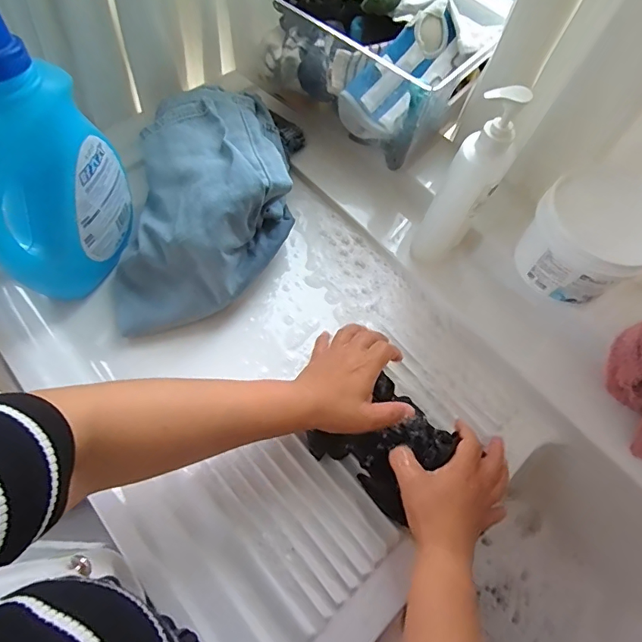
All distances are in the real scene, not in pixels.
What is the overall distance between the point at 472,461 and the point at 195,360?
0.320 meters

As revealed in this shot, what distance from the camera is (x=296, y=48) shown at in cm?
62.8

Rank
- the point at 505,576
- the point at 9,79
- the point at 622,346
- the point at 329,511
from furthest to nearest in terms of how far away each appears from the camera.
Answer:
the point at 505,576 > the point at 622,346 > the point at 329,511 > the point at 9,79

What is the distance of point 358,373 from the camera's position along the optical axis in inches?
18.68

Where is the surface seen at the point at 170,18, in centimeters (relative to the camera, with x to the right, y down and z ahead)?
(-21.1, -42.5, 62.9)

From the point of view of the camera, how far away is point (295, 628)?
43.4cm

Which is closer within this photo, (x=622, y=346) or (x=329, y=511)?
(x=329, y=511)

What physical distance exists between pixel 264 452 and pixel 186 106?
1.533ft

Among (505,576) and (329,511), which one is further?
(505,576)

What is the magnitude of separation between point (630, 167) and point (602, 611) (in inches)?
21.55

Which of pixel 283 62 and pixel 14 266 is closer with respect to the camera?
pixel 14 266

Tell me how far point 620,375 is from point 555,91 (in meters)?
0.323

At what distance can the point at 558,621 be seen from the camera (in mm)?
620

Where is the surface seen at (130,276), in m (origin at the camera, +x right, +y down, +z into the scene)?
(-0.222, -0.053, 0.533)

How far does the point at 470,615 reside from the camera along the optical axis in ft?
1.237

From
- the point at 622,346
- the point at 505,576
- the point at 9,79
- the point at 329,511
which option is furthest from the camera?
the point at 505,576

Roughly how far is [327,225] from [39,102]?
0.371 metres

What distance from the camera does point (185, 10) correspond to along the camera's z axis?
0.629 m

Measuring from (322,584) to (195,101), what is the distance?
23.60 inches

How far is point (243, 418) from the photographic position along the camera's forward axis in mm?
402

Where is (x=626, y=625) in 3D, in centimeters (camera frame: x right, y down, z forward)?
(37.4, 37.3, 61.7)

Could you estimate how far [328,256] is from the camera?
628mm

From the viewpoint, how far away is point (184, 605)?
43.0 centimetres
